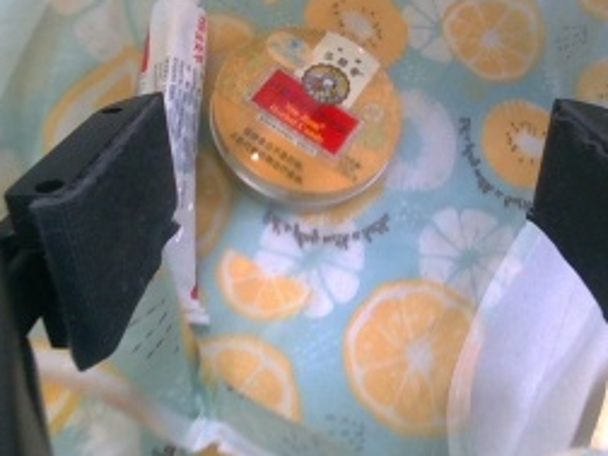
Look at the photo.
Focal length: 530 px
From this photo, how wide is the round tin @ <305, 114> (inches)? 2.7in.
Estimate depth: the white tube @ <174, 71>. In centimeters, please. 18.9cm.
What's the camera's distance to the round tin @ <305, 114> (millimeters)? 190mm.
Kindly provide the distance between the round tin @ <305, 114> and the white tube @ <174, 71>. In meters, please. 0.049m.
